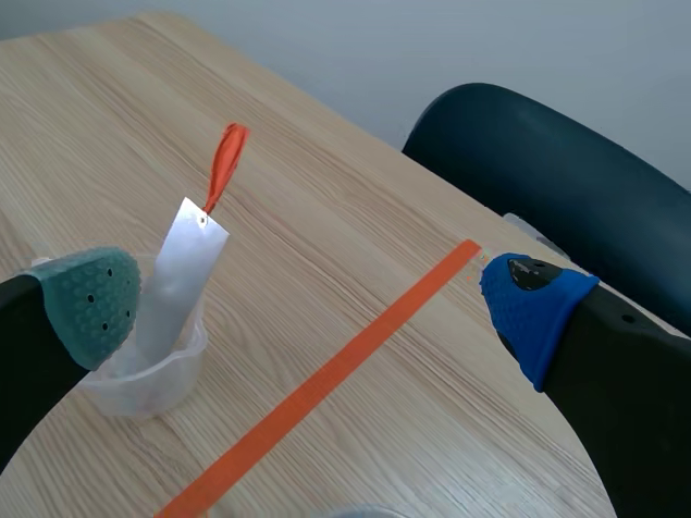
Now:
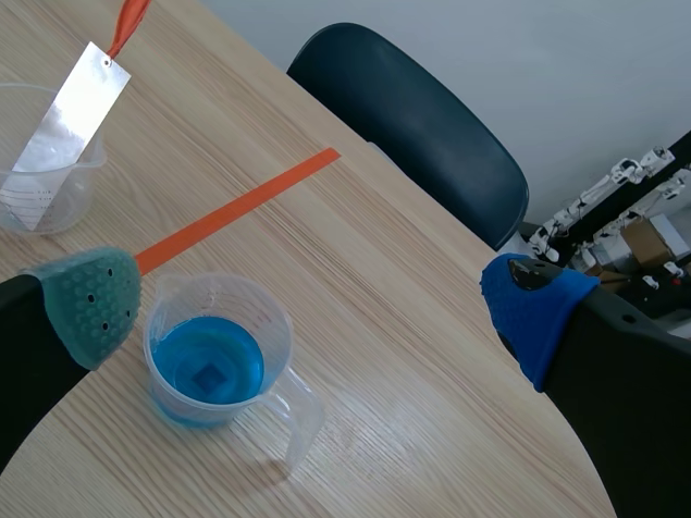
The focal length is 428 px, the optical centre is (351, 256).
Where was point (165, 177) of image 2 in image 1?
[281, 314]
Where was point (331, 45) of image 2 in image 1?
[452, 111]
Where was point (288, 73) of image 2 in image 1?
[405, 151]
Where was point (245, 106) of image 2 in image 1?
[363, 204]
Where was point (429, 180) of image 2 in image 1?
[597, 259]
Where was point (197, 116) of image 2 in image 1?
[311, 228]
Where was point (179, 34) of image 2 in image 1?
[287, 134]
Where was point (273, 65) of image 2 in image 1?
[388, 146]
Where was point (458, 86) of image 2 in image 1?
[596, 114]
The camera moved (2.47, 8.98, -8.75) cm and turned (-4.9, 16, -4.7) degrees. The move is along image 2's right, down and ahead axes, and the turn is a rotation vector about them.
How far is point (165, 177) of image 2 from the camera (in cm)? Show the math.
Match in image 1: (281, 314)
Lens distortion: small
Without the rotation = (281, 314) rotated by (4.9, -16, 4.7) degrees = (146, 269)
Shift in y = 269 - 177 = 92 px
Pixels from centre = 269 - 256 = 13 px
Depth = (focal length * move down - pixels from centre * move ahead) / shift = (428 * 8.98 - 13 * (-8.75)) / 92 = (3843.44 - (-113.75)) / 92 = 3957.19 / 92 = 43.0 cm
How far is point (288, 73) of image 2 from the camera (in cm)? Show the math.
Match in image 1: (405, 151)
Lens distortion: small
Without the rotation = (405, 151) rotated by (4.9, -16, 4.7) degrees = (295, 111)
Shift in y = 111 - 73 = 38 px
Pixels from centre = 111 - 256 = -145 px
Depth = (focal length * move down - pixels from centre * move ahead) / shift = (428 * 8.98 - (-145) * (-8.75)) / 38 = (3843.44 - 1268.75) / 38 = 2574.69 / 38 = 67.8 cm
